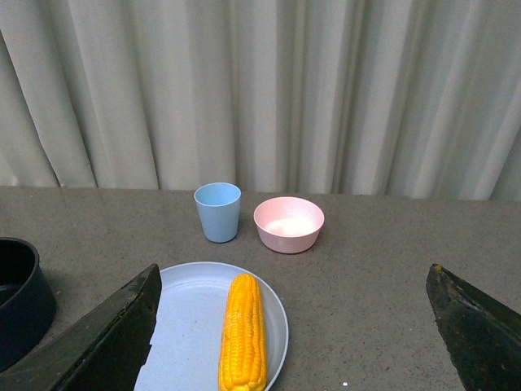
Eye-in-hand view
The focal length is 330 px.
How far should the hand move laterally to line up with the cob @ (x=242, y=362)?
Left: 26 millimeters.
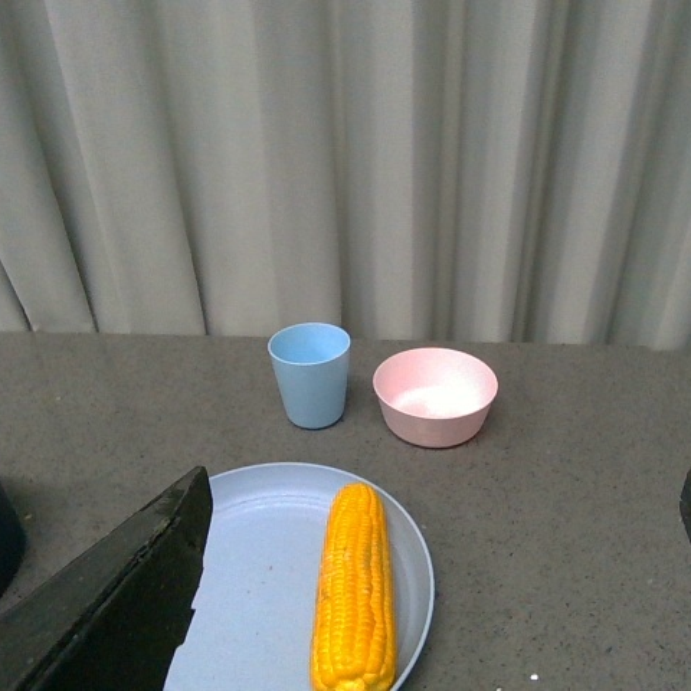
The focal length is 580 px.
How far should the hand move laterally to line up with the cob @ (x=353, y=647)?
Left: 27 millimeters.
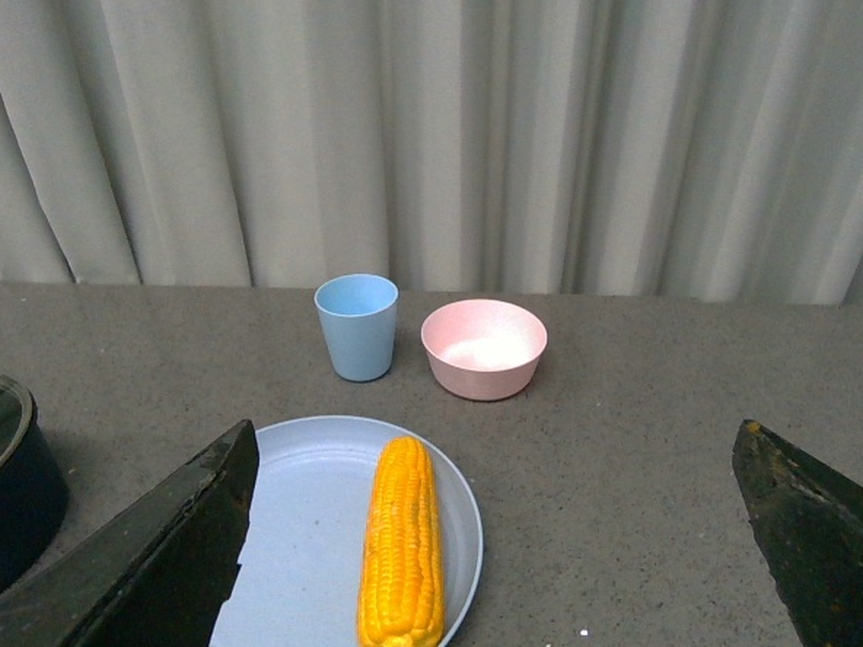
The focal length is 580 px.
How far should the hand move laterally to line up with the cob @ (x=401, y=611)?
Left: 27 millimeters.
